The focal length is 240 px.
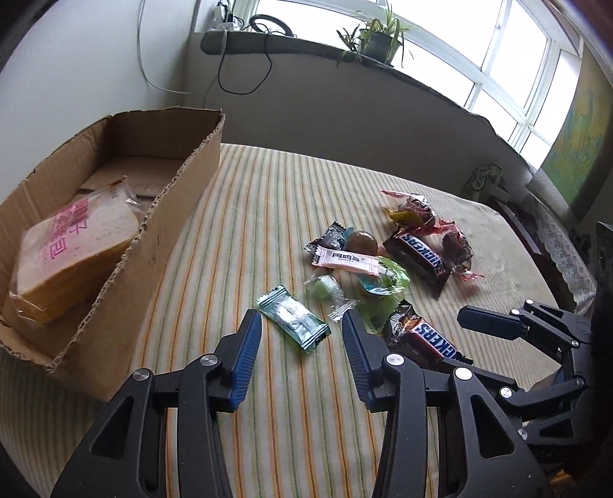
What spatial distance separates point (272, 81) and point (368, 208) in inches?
20.26

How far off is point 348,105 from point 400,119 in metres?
0.178

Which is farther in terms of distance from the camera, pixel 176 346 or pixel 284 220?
pixel 284 220

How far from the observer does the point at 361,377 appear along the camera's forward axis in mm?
78

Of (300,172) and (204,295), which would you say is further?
(300,172)

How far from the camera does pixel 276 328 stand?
0.137m

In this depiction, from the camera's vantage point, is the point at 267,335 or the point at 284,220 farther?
the point at 284,220

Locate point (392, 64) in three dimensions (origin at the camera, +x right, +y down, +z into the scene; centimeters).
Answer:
(29.8, -62.6, 54.2)

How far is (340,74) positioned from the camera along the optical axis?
502mm

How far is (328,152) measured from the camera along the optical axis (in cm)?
68.5

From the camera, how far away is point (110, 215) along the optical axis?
0.364 ft

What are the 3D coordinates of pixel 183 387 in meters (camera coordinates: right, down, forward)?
(-0.038, 0.043, 0.060)

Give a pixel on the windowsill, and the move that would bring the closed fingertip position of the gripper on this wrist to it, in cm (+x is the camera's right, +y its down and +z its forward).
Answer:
[422, 82], offset (36.9, -56.2, 37.9)

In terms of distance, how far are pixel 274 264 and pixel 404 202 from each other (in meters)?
0.177

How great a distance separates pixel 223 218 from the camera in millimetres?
191

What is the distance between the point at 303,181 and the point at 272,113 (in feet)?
1.507

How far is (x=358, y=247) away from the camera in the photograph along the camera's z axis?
189mm

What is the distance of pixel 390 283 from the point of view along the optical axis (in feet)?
0.533
